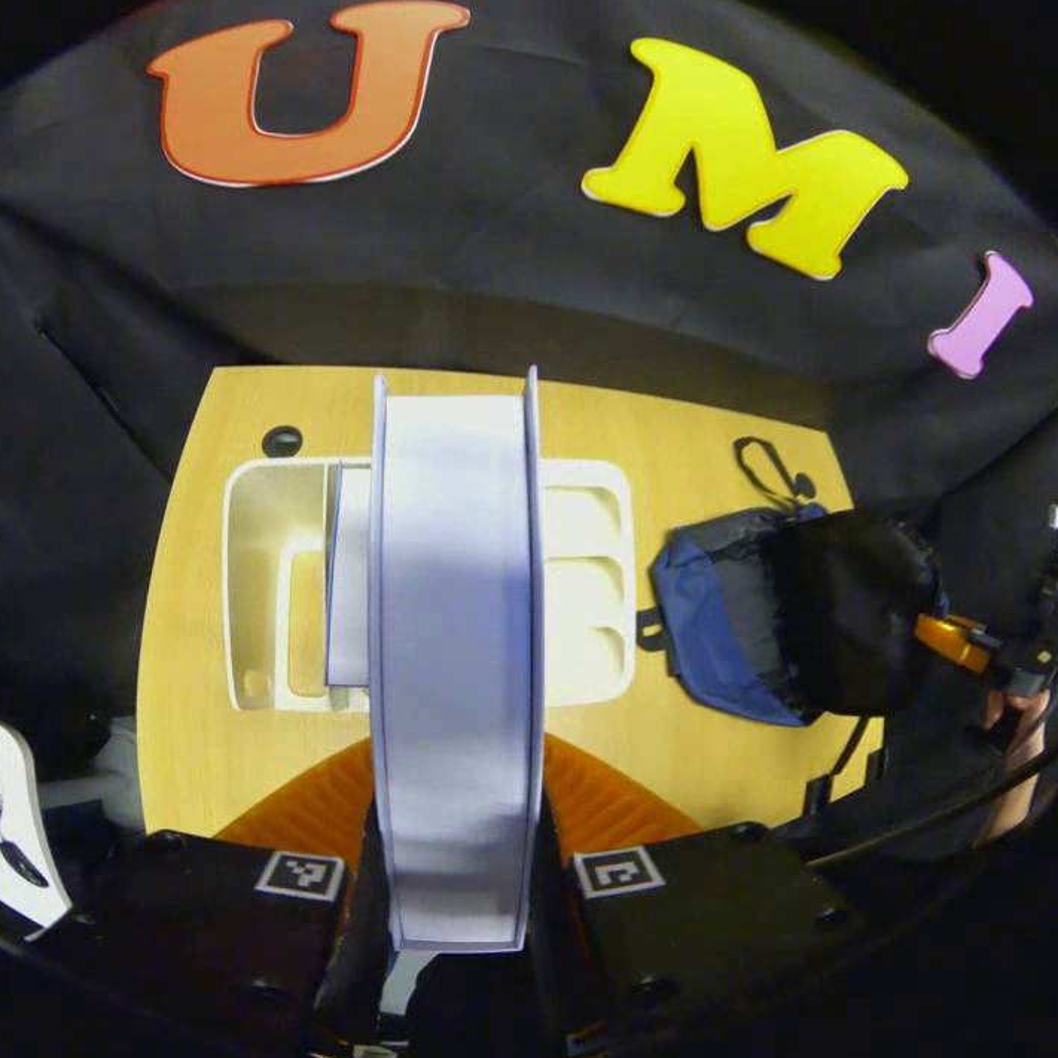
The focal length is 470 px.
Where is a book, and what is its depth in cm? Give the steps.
Pixel: (456, 649)
Endpoints: (368, 668), (540, 664)
Size in the image = sqrt((540 - 368)**2 + (668 - 664)**2) = 172 px
Physical size ~ 3.9 cm
Distance from the camera = focal length * physical size / size in the image = 470 * 3.9 / 172 = 10.7 cm
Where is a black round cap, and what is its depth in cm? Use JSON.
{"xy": [281, 438], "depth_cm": 55.2}
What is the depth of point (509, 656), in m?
0.103
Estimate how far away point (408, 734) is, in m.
0.099
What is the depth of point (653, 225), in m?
0.304
